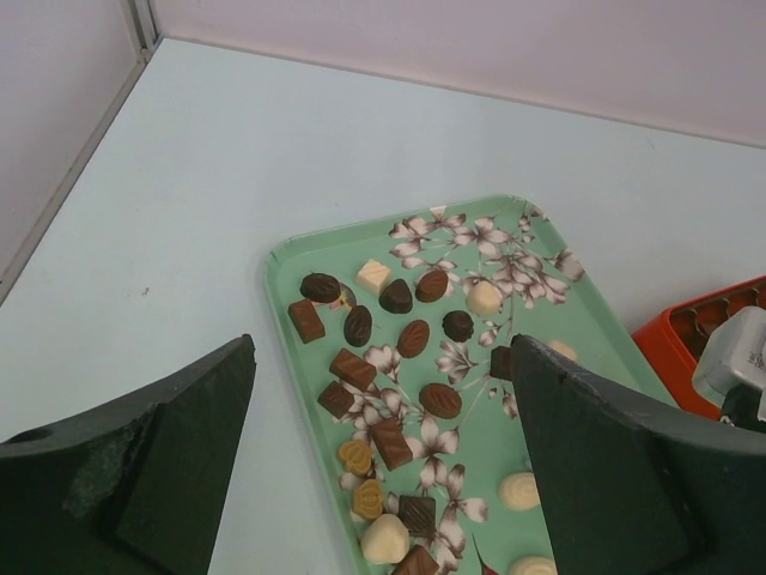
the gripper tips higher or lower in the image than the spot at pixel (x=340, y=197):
Lower.
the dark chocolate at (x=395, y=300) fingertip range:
26.9 centimeters.
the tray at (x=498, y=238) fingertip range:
37.4 centimeters.
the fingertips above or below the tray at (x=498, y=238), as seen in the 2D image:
Below.
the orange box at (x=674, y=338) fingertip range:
35.1 centimeters.
